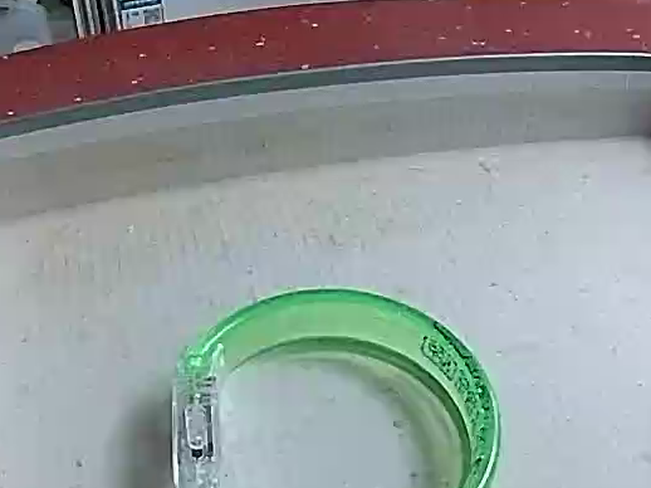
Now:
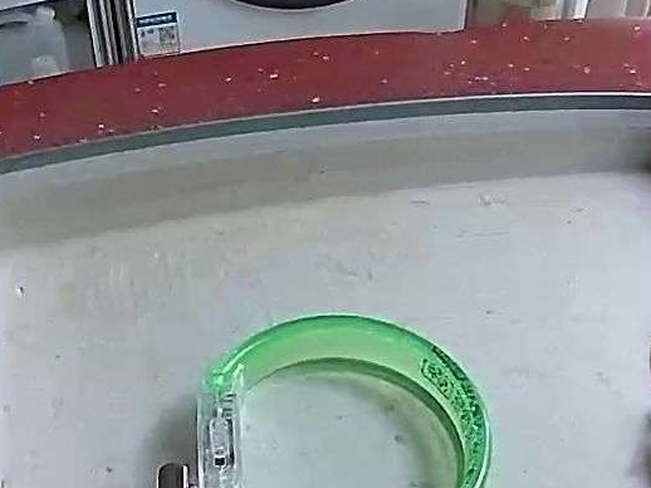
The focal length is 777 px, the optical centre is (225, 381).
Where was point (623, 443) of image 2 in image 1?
[643, 425]
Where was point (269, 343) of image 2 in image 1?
[252, 321]
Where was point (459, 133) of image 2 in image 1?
[455, 96]
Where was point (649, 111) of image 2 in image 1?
out of view
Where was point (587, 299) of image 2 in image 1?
[598, 270]
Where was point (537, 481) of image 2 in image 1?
[552, 467]
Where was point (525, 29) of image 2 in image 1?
out of view
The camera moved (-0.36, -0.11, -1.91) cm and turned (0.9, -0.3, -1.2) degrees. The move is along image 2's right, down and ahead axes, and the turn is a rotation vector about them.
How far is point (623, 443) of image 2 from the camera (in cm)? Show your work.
Match in image 1: (643, 425)
Lens distortion: too large to triangulate
Depth by eye ≈ 19.3 cm
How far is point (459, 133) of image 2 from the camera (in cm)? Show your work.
Match in image 1: (455, 96)
Lens distortion: too large to triangulate
Depth by eye ≈ 25.7 cm
